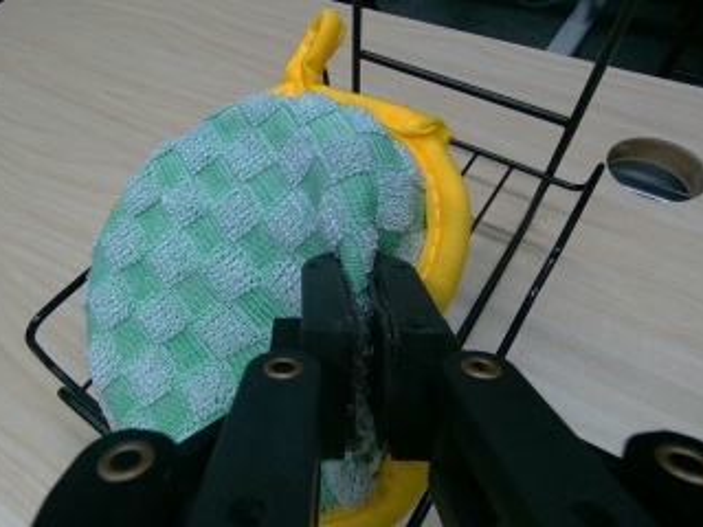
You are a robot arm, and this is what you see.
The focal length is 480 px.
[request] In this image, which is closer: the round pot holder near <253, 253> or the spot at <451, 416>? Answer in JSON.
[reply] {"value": "spot at <451, 416>"}
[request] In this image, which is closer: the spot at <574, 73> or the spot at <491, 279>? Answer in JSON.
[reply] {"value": "spot at <491, 279>"}
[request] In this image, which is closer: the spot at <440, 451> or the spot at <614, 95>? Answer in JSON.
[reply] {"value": "spot at <440, 451>"}
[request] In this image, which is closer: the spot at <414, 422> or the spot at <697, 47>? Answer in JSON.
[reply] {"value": "spot at <414, 422>"}
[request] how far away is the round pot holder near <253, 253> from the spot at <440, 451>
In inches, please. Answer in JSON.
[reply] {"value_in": 2.6}
